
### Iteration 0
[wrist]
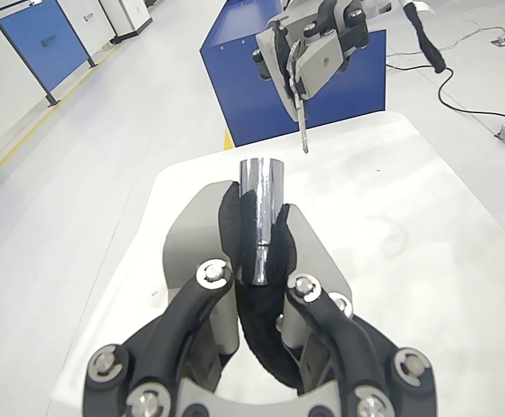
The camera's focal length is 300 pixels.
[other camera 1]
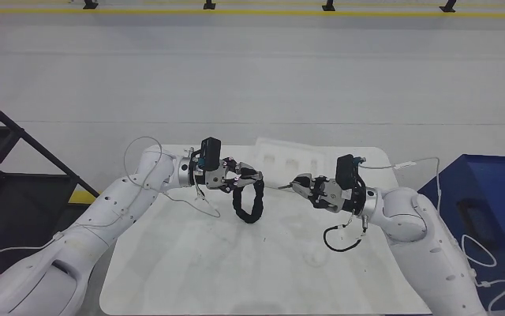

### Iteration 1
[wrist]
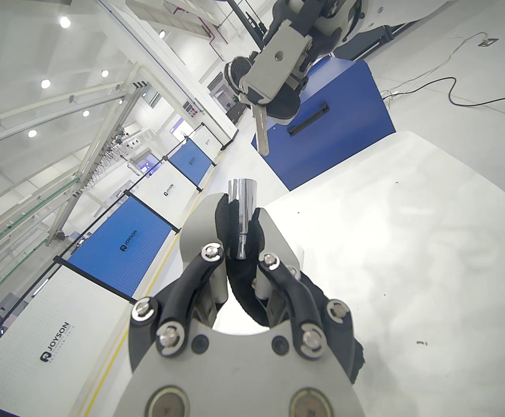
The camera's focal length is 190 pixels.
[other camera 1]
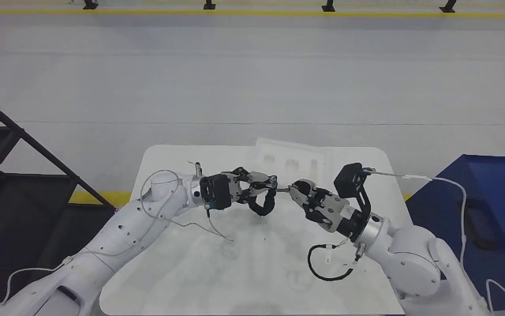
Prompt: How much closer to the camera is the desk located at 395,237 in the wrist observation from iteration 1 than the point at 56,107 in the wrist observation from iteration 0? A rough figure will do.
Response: 347 cm.

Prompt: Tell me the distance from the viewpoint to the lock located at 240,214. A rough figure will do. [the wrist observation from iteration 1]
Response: 12 cm.

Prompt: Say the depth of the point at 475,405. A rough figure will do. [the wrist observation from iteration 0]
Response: 26 cm.

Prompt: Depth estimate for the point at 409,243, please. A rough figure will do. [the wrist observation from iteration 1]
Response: 31 cm.

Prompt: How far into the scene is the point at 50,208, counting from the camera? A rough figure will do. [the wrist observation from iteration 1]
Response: 450 cm.

